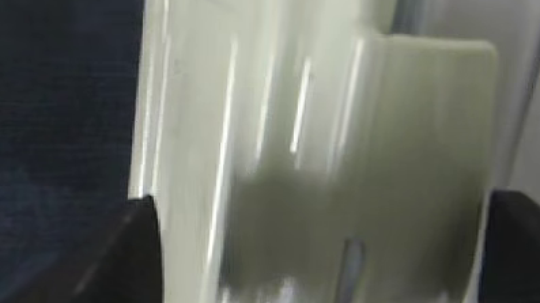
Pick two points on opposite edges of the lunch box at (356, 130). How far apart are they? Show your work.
Real size ≈ 9.6 cm
Opposite edges: (136, 112), (514, 144)
Size in pixels = √((514 − 136)² + (144 − 112)²) = 379 px
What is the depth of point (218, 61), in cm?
13.4
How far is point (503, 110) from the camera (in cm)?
14.1
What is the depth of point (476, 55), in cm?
10.8
